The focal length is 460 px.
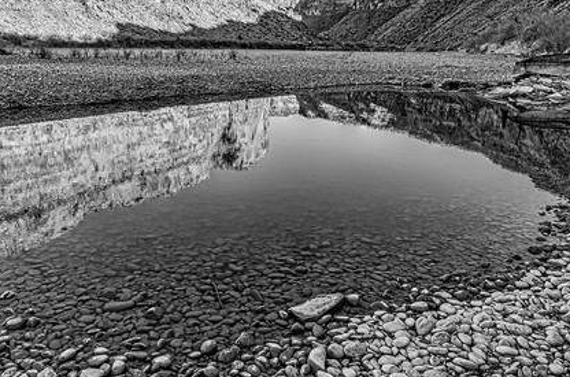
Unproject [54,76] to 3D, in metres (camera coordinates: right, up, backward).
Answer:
(-14.23, 6.90, -26.56)

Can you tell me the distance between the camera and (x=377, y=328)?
17.3 feet

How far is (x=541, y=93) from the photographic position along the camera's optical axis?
2479 centimetres

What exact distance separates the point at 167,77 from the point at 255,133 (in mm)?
15361

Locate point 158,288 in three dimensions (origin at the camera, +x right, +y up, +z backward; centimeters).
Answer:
(-170, -131, -590)

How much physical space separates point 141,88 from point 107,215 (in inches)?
714

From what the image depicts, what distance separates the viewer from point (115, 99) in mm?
21253

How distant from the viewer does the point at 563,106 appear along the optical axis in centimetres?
2255

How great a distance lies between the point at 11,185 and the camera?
9.32 m

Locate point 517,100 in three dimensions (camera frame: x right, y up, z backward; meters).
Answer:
(11.76, 4.55, -24.73)

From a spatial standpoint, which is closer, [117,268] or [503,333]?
[503,333]

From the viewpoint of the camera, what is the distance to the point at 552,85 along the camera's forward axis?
25.2m

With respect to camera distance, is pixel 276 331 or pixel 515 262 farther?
pixel 515 262

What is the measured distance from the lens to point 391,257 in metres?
7.17

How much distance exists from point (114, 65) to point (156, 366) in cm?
3672

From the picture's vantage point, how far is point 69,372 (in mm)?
4229

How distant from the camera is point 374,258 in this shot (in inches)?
280

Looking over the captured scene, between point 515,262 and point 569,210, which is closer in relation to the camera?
point 515,262

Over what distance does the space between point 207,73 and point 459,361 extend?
32.4 metres

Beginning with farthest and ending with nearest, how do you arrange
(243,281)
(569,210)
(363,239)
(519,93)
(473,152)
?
(519,93)
(473,152)
(569,210)
(363,239)
(243,281)

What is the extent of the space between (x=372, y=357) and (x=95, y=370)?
108 inches

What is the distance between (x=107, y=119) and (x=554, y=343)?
15.5 m

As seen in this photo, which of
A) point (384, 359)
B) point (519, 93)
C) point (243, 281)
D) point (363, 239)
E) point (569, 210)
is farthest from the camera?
point (519, 93)
